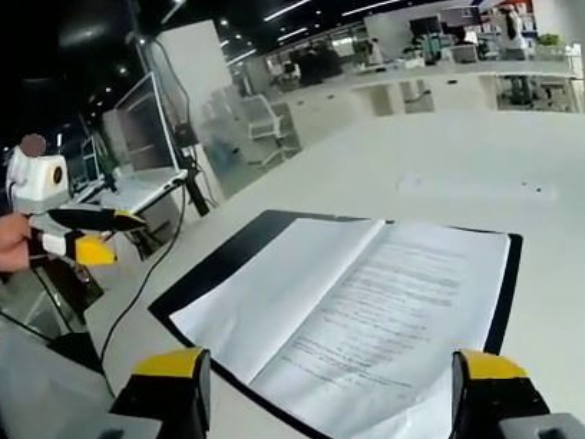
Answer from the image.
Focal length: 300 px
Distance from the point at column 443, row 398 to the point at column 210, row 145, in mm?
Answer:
I get 4382 millimeters.
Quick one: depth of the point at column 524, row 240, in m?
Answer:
Approximately 0.298 meters.
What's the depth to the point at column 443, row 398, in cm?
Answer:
17.8 centimeters or so.
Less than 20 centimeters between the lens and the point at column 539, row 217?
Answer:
no
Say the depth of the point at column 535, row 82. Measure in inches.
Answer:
Looks like 103.6 inches.
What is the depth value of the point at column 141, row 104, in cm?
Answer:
Roughly 63.2 centimeters.
